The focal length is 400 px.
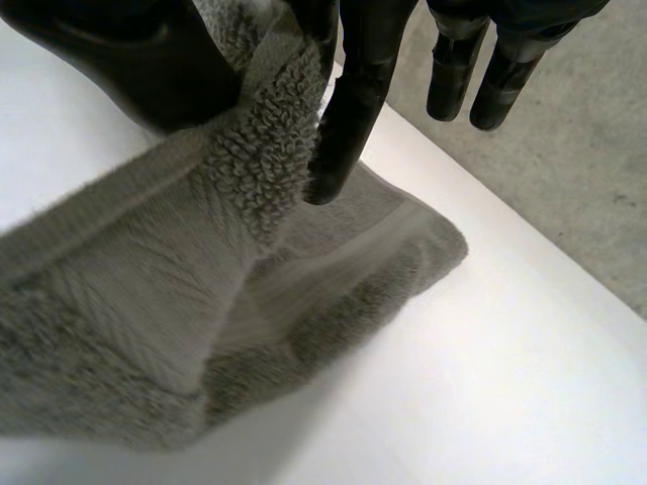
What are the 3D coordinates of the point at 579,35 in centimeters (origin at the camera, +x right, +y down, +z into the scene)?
(35.4, -27.7, 53.7)

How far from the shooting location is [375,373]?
8.80 inches

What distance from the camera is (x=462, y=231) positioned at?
44.7 cm

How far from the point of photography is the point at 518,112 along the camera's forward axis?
0.600 metres

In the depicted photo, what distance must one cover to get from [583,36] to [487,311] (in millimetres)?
444

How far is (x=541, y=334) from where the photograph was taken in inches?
14.26

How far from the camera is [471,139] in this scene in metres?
0.647

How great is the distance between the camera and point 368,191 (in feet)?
1.167

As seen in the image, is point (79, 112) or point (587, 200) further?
point (587, 200)

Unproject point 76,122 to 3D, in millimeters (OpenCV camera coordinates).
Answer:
(-149, -71, 242)

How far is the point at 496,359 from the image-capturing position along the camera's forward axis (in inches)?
11.61

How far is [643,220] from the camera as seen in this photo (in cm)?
55.3

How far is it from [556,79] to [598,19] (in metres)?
0.081

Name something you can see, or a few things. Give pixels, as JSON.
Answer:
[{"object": "towel", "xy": [202, 292]}]

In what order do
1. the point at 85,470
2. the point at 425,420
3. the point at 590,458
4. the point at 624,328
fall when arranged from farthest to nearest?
the point at 624,328 → the point at 590,458 → the point at 425,420 → the point at 85,470

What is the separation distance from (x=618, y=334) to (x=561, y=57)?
0.380 metres

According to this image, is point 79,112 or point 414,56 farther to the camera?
point 414,56

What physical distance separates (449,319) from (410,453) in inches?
4.75
